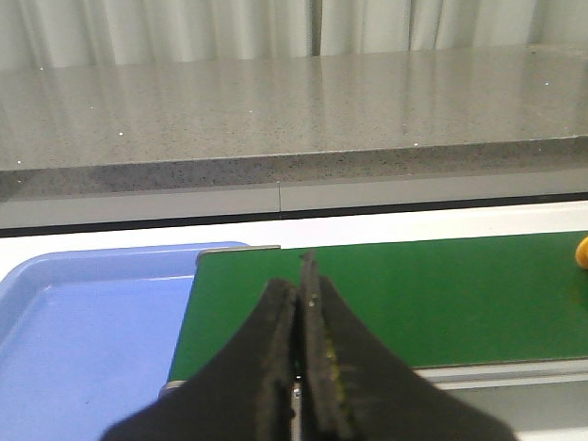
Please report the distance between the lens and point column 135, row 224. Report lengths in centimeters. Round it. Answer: 61 centimeters.
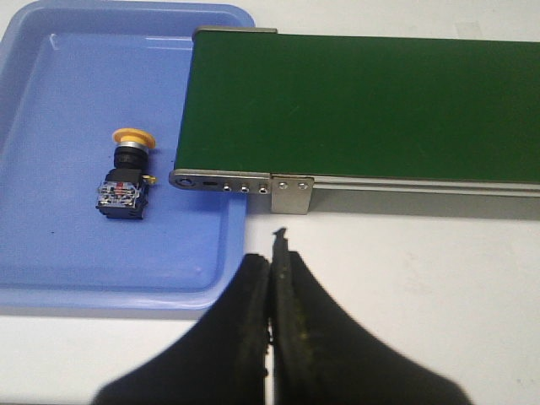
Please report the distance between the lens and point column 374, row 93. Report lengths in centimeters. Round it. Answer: 35 centimeters.
